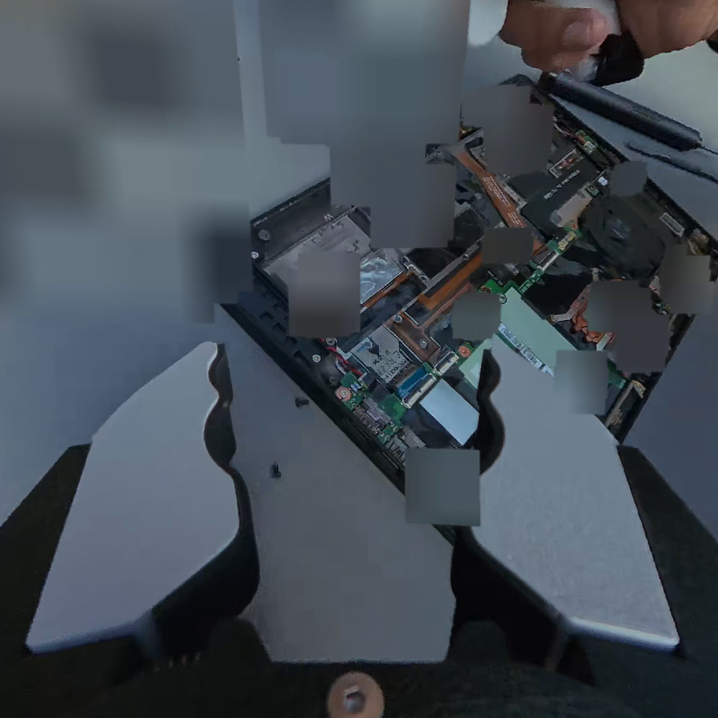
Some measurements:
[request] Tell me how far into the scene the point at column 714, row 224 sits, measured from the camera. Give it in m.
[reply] 0.396 m
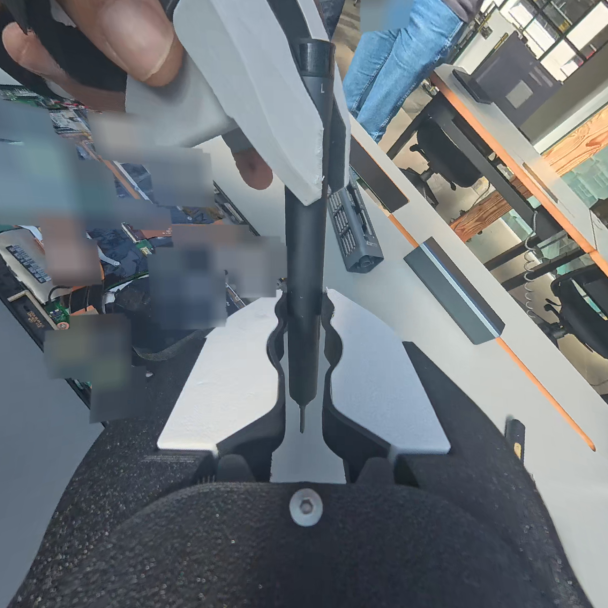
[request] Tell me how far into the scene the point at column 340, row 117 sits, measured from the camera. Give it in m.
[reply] 0.102 m
